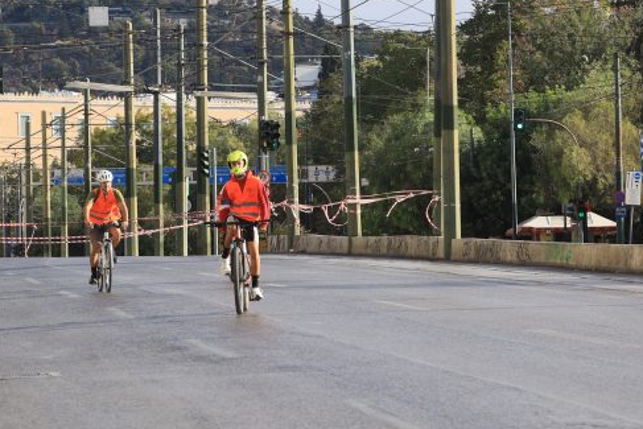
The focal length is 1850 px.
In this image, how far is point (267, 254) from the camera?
199 feet

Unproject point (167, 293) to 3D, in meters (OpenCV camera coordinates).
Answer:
(-2.37, 1.22, 28.38)

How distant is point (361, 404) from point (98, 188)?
16.6 m

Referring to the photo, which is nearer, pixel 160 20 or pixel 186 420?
pixel 186 420

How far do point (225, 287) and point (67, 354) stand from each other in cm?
1206

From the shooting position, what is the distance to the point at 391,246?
51645 mm

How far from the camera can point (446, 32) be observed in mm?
44550

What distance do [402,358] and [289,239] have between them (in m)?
47.2

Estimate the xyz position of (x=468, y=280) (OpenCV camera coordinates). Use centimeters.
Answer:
(248, 112, 3181)

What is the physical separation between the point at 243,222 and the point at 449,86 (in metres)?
22.3

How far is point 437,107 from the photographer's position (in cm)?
4532

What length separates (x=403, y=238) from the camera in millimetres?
51319

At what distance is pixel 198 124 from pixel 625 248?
120 ft

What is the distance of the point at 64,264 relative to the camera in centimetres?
4438

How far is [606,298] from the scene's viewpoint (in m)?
25.7

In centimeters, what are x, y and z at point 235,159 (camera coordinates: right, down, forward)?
(-101, -65, 2179)

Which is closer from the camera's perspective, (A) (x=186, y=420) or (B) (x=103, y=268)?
(A) (x=186, y=420)

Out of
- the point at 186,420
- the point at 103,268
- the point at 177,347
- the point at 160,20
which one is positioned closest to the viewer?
the point at 186,420

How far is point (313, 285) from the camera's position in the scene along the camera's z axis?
30.0m

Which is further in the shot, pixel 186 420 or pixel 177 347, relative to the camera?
pixel 177 347

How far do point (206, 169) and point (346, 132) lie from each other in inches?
421

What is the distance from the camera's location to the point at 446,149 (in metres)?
44.1

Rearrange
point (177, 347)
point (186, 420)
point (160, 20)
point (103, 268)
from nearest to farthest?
point (186, 420) → point (177, 347) → point (103, 268) → point (160, 20)
